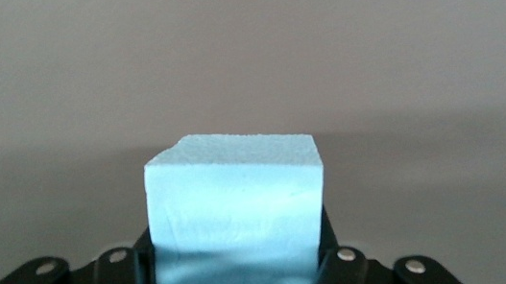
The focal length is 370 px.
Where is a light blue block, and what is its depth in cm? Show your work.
Position in the image: (234, 200)
Opposite edges: (150, 229), (320, 229)
Span in pixels = 320 - 150 = 170 px
Real span ≈ 5.3 cm
Depth = focal length × real span / span in pixels = 370 × 5.3 / 170 = 11.5 cm
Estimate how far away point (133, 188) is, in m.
0.254
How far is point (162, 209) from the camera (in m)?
0.114
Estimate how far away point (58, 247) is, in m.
0.257
